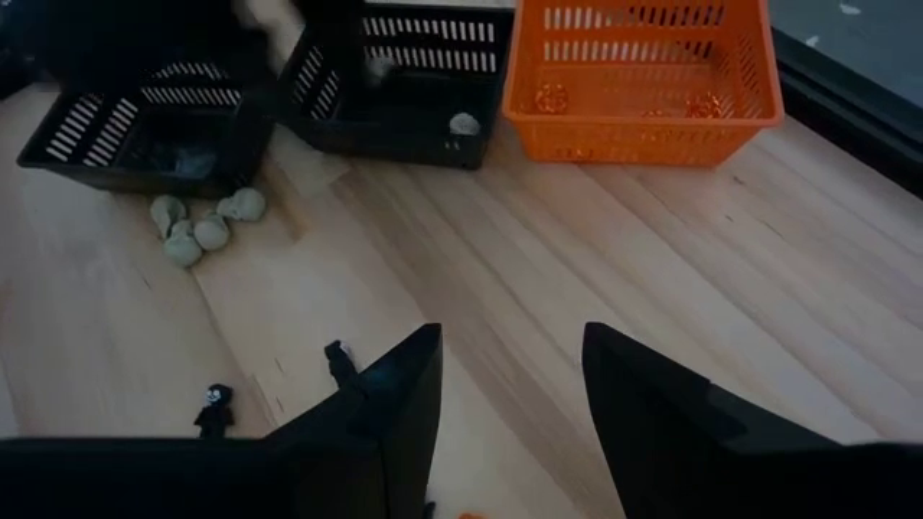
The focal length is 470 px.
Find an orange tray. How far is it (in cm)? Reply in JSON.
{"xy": [642, 78], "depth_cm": 34.3}
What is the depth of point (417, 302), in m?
0.298
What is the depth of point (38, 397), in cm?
30.7
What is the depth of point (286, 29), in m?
0.422
